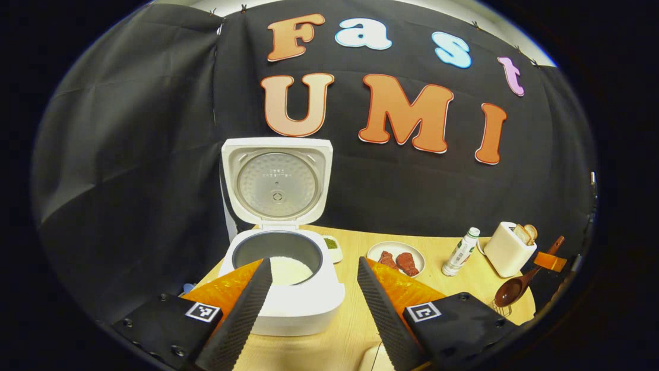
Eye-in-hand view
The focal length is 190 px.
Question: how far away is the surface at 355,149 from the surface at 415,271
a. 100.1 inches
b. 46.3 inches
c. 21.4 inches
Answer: c

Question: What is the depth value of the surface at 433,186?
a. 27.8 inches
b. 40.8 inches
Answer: a

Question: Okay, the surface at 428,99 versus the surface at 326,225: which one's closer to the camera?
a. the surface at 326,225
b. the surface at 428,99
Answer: b

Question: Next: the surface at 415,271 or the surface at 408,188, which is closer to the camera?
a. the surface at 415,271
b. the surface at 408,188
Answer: a

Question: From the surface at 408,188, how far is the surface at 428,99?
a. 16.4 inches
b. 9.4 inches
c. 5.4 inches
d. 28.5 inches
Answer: a

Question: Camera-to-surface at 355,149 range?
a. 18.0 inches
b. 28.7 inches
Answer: b

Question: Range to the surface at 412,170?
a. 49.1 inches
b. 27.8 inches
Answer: b

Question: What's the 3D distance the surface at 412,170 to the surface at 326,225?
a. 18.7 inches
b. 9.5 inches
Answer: a

